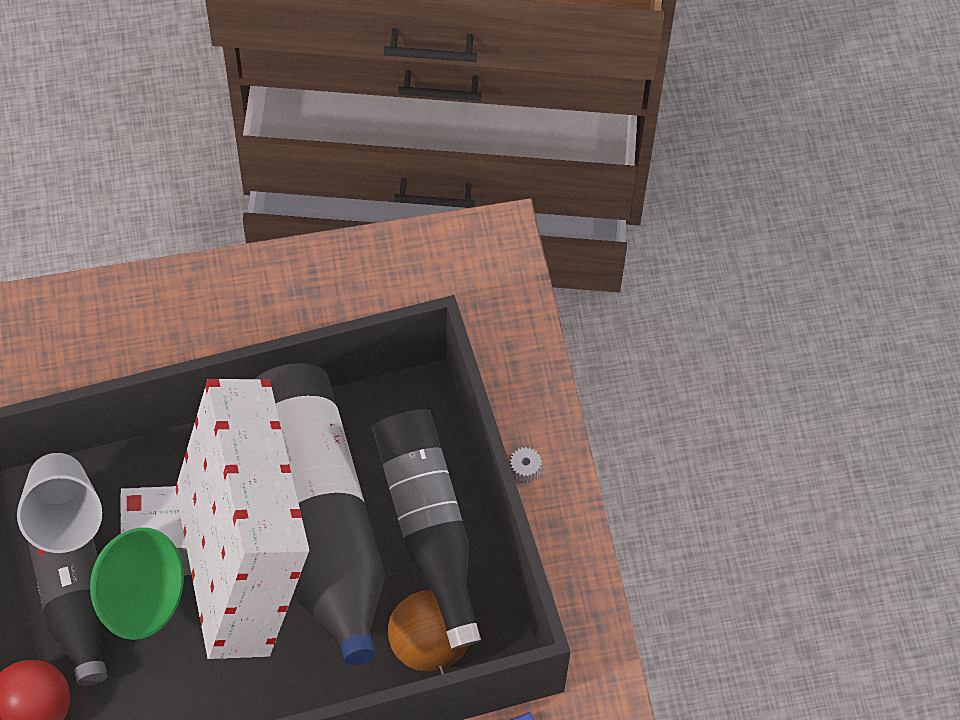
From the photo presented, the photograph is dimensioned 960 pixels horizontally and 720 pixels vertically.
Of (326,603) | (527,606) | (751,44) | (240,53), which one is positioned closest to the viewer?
(326,603)

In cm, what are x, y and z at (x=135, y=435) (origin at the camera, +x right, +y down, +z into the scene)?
(-36.0, 7.9, 241.3)

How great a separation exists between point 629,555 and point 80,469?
1.049 m

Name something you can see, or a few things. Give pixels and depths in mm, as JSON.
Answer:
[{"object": "box", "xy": [240, 518], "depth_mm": 2089}, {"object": "gear", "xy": [526, 459], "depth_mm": 2402}]

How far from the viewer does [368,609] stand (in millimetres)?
2177

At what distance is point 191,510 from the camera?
7.368 ft

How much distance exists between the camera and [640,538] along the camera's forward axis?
3.126 meters

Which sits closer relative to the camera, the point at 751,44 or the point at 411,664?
the point at 411,664

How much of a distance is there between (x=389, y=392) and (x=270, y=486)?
0.344 metres

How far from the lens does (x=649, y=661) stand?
9.998 ft

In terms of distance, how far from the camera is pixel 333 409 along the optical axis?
229.1 cm

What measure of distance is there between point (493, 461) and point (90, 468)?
0.428 meters

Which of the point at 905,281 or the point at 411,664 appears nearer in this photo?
the point at 411,664

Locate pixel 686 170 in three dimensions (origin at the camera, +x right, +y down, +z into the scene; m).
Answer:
(0.303, -0.278, 3.389)

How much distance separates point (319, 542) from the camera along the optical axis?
2185 mm

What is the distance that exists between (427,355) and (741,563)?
0.830 m

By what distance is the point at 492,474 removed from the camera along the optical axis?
7.664 feet

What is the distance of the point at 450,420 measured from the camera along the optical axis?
243.1 cm
